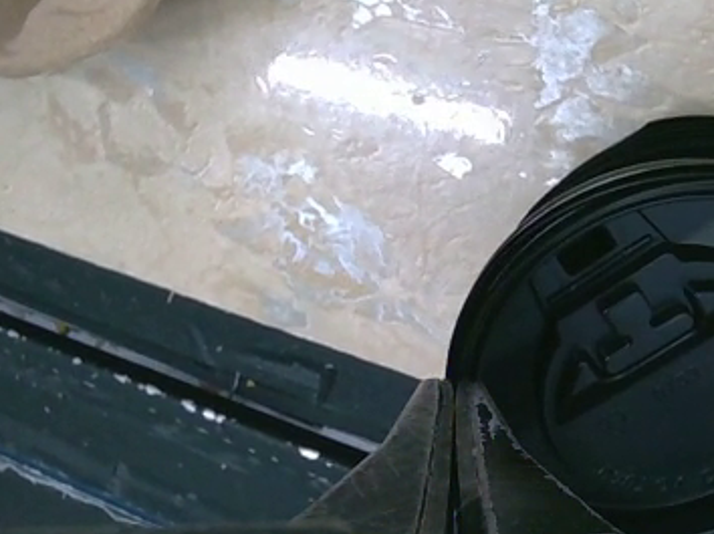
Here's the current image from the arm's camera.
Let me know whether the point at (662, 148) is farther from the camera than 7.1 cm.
Yes
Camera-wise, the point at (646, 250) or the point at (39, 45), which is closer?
The point at (646, 250)
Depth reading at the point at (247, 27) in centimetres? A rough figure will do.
24 cm
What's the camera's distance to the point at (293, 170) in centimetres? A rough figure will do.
25 cm
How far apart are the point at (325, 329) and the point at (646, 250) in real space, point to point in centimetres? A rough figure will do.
13 cm
